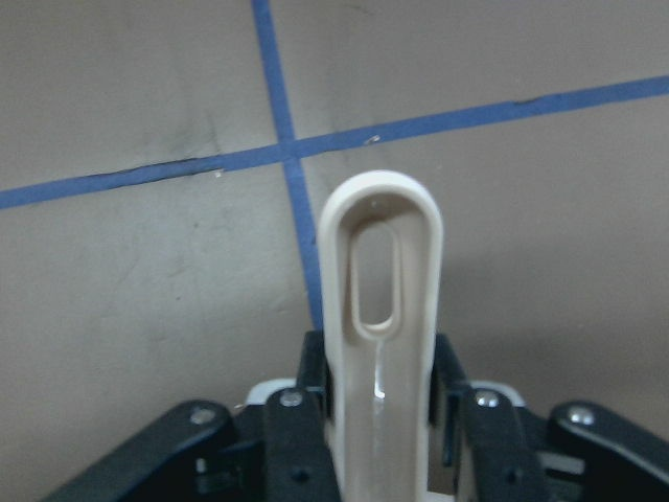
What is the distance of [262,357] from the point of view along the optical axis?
9.74 inches

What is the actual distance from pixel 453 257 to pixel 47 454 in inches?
9.12

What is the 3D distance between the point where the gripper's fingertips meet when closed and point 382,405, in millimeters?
13

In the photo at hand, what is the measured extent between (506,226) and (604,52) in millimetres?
100

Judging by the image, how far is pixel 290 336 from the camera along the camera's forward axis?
24.7cm

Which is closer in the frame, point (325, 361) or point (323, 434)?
point (323, 434)

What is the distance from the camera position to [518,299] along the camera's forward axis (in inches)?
9.61

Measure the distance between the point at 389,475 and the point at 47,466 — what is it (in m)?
0.193

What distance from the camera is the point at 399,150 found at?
0.247 m

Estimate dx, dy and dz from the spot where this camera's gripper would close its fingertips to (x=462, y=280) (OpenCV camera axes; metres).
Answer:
(0.048, -0.023, 0.086)

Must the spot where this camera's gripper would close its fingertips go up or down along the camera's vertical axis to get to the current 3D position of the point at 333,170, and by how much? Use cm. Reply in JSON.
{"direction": "up", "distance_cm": 7.8}

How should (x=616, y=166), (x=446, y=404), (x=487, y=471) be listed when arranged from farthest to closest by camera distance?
(x=616, y=166), (x=446, y=404), (x=487, y=471)

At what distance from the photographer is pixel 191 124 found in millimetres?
251

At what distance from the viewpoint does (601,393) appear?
24.1 cm

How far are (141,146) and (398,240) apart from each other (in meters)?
0.169

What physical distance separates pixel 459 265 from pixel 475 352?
0.045 meters

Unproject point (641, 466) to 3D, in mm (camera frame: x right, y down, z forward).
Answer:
(53, 39, 87)

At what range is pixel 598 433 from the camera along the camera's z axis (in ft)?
0.319

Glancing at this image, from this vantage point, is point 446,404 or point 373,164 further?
point 373,164

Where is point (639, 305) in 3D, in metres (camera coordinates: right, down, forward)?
(0.147, 0.028, 0.242)

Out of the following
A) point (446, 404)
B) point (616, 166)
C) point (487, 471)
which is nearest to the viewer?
point (487, 471)

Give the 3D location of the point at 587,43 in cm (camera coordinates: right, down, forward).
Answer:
(12.3, -10.3, 24.5)

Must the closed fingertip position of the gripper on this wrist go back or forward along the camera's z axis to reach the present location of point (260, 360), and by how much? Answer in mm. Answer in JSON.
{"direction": "forward", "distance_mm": 88}

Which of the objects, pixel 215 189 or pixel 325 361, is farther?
pixel 215 189

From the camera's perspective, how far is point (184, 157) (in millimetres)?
251

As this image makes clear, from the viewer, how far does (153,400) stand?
24.9 centimetres
